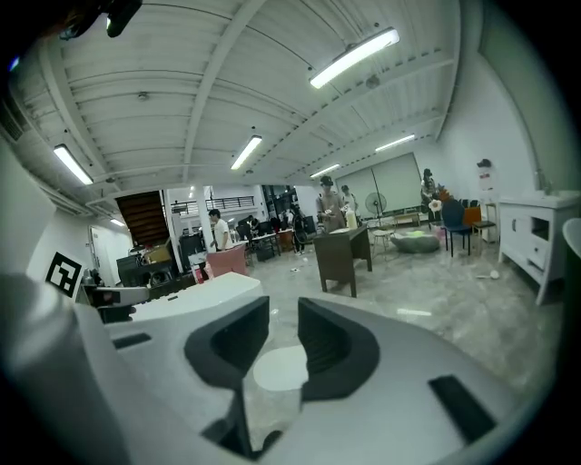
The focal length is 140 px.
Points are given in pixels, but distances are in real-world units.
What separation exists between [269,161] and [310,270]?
9.105 ft

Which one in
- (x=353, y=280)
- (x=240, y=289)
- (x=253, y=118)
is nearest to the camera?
(x=240, y=289)

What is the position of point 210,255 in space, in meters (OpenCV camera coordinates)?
(-0.952, 0.313, 1.645)

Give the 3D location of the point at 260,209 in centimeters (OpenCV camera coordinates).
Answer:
(-102.5, -100.6, 611.5)

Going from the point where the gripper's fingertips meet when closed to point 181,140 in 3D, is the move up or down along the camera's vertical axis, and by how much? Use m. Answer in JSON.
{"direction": "up", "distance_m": 1.621}

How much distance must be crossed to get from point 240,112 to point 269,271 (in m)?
3.186

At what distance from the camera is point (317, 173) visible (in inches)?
185.09

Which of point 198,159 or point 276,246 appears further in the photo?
point 276,246

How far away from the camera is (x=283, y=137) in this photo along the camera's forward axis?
2.666 metres

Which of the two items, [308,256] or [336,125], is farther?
[308,256]

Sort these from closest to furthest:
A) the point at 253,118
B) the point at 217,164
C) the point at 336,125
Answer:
the point at 253,118, the point at 336,125, the point at 217,164

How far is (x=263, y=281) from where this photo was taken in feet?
8.522

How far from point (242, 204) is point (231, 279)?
5073mm

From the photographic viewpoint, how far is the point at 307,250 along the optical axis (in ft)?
14.480

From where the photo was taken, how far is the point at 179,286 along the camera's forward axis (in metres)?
2.621

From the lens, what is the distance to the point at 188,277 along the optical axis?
286.8 cm

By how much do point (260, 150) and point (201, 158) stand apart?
1358 mm

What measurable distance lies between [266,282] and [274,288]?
34.9cm

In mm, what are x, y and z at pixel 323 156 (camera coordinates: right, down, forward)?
(1308, -2450, 4067)

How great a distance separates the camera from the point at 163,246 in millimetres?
2619

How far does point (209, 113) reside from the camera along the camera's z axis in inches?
58.89

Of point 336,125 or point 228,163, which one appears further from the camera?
point 228,163

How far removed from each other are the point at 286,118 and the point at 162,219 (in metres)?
4.161

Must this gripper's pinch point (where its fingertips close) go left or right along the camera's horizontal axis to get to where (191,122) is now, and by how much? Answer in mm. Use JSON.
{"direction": "left", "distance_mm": 1278}

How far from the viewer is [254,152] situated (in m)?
2.983

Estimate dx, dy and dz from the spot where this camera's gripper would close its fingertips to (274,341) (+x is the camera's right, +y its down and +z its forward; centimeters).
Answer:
(-7.3, 93.1, 93.3)

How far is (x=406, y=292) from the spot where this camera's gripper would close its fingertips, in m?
1.777
